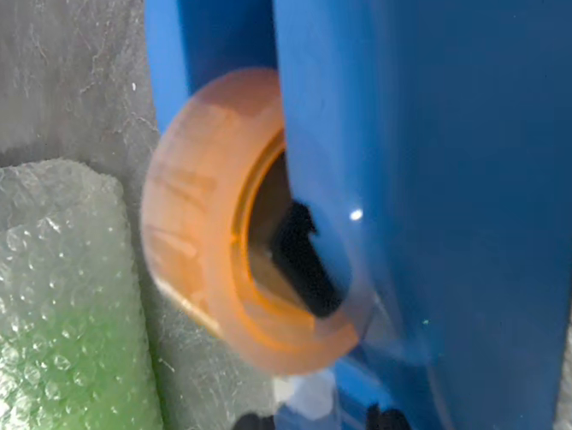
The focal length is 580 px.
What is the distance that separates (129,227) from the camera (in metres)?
0.26

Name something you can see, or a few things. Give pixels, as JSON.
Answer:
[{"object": "blue tape dispenser", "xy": [439, 97]}]

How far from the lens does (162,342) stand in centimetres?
27.4

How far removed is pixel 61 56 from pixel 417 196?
0.767 feet

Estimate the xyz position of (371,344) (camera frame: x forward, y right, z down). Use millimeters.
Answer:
(89, 13, 17)

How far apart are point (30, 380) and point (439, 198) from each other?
8.29 inches

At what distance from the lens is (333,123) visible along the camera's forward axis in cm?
7.2

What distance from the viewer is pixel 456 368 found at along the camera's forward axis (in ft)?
0.30

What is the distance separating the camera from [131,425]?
0.28 metres

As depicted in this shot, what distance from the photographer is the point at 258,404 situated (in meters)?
0.22

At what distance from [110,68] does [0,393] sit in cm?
12.2

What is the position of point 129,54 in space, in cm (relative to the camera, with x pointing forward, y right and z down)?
(21.1, -5.8, -5.6)

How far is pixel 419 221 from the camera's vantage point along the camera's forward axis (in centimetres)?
7.8

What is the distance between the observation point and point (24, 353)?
238mm

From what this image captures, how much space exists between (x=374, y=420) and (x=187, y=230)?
40mm
